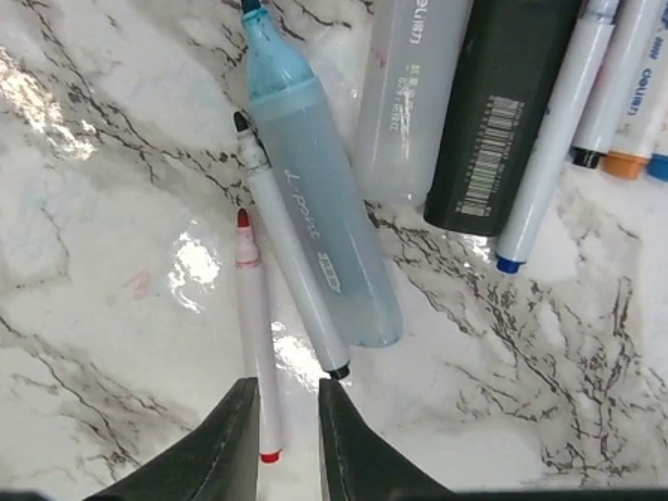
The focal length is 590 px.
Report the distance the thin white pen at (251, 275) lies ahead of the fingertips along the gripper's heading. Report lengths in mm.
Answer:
47
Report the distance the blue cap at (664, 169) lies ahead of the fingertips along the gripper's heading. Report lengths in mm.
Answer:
57
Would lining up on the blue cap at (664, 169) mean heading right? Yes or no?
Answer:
yes
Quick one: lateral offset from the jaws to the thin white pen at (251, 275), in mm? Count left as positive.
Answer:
13
